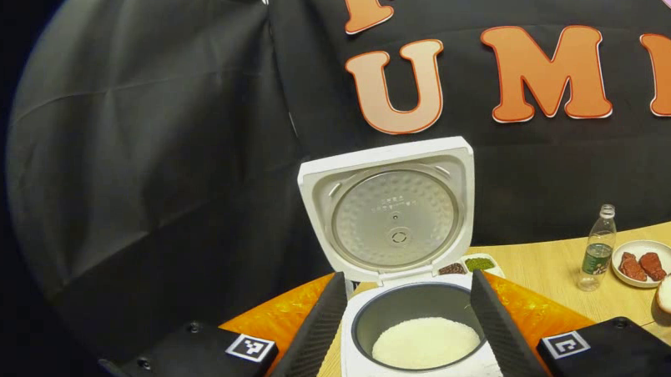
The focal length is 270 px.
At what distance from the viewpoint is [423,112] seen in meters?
0.745

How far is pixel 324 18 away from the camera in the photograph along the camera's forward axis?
85.3 centimetres

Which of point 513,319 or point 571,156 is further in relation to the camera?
point 571,156

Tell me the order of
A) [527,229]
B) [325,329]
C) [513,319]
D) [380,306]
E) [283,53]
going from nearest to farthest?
[513,319] → [325,329] → [380,306] → [527,229] → [283,53]

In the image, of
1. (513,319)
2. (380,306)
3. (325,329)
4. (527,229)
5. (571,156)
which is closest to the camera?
(513,319)

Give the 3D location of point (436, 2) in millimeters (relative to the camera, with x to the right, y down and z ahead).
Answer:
(263, -650, 583)

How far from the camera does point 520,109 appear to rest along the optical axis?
0.559 m

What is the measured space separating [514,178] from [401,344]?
1.952 ft

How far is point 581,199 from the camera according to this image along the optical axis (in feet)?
1.688

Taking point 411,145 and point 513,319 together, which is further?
point 411,145

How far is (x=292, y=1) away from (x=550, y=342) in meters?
1.344

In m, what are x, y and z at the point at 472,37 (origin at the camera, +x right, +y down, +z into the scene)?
(0.361, -0.491, 0.564)

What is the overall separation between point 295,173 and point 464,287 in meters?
0.835

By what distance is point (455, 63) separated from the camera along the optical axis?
2.061 ft

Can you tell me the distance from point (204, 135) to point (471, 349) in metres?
0.869

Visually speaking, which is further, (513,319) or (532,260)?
(532,260)

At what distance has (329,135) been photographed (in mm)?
1017

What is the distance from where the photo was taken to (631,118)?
0.344 metres

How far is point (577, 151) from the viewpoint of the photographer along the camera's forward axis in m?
0.492

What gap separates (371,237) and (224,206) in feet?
1.818

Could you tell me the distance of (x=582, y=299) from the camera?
0.326 meters

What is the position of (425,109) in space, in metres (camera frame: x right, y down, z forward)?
(0.264, -0.272, 0.738)

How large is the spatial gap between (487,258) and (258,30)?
4.206ft
